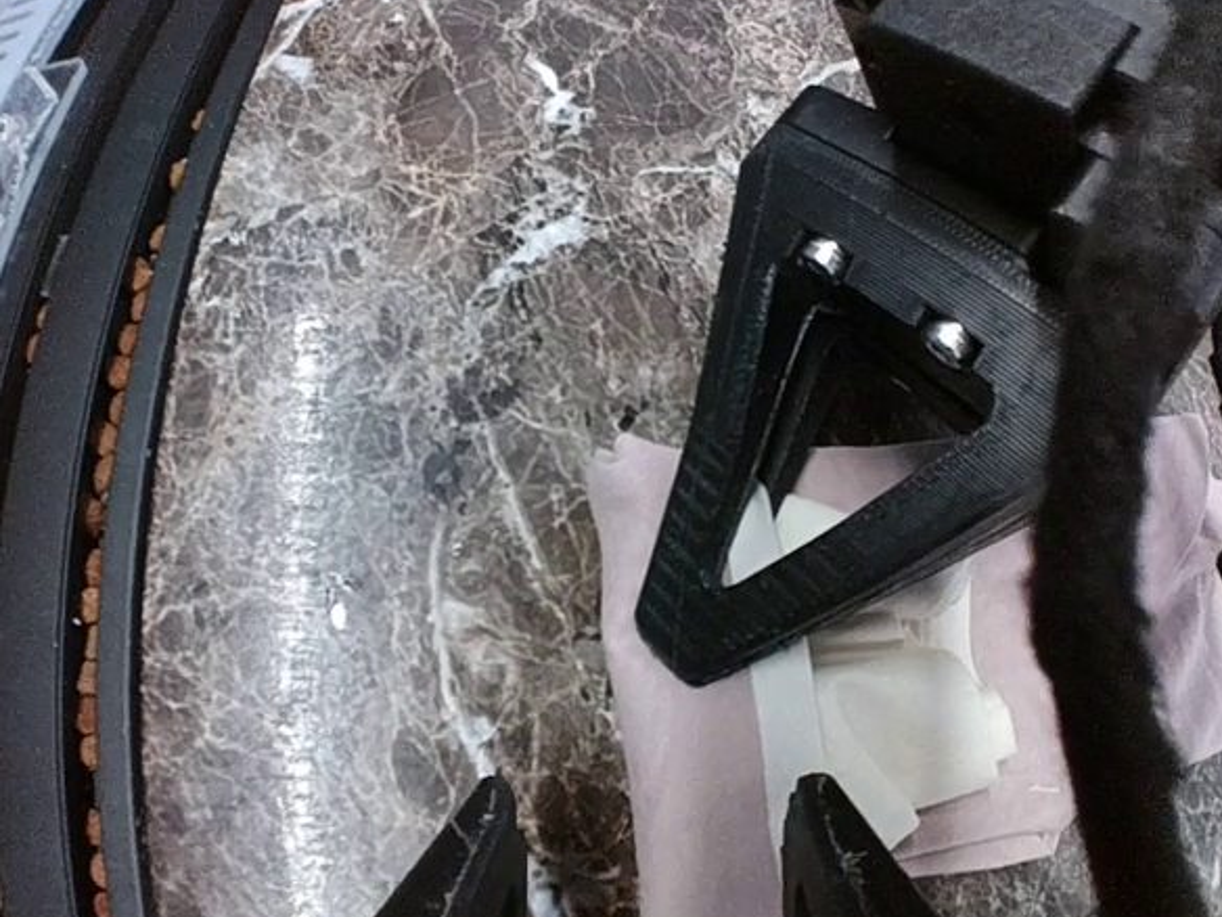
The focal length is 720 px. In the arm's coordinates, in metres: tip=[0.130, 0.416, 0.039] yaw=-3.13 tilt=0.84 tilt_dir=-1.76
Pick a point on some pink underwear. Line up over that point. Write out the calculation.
Pink underwear: at (702, 815)
Going straight down, the gripper lands at: (634, 833)
Offset right in the picture ≈ 0.010 m
Offset up in the picture ≈ 0.003 m
Picture right, in the arm's axes = (cos(yaw), sin(yaw)) = (cos(-3.13), sin(-3.13)) = (-1.000, -0.012)
Picture up, in the arm's axes = (-sin(yaw), cos(yaw)) = (0.012, -1.000)
Move = offset right × picture right + offset up × picture up = 0.010 × (-1.000, -0.012) + 0.003 × (0.012, -1.000) = (-0.010, -0.003) m
Goal = tip + move = (0.130, 0.416) + (-0.010, -0.003) = (0.120, 0.413) m
Distance to move = √((-0.010)² + (-0.003)²) = 0.010 m
Already lined up (within 0.02 m)? 0.010 < 0.02, so yes
